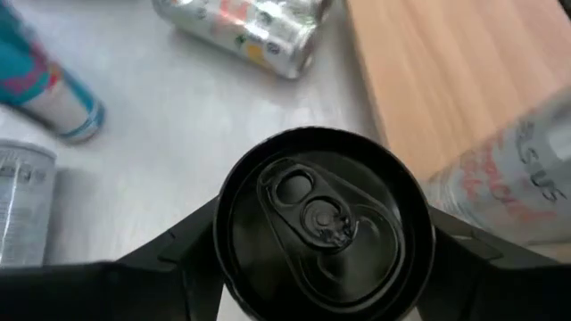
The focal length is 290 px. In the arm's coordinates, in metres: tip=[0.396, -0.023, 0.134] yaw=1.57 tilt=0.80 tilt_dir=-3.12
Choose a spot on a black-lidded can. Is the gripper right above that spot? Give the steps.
Black-lidded can: at (324, 230)
Where the gripper would land: (312, 208)
Gap right in the image: about 0.000 m
Gap up in the image: about -0.015 m
Image right, in the arm's axes = (cos(yaw), sin(yaw)) = (cos(1.57), sin(1.57)) = (0.001, 1.000)
Image up, in the arm's axes = (-sin(yaw), cos(yaw)) = (-1.000, 0.001)
Move = gap right * image right + gap up * image up = 0.000 * (0.001, 1.000) + (-0.015) * (-1.000, 0.001) = (0.015, 0.000) m
New position = tip + move = (0.396, -0.023) + (0.015, 0.000) = (0.411, -0.023) m
Distance to move = sqrt(0.015^2 + 0.000^2) = 0.015 m
Lined up (within 0.02 m)? 0.015 < 0.02, so yes
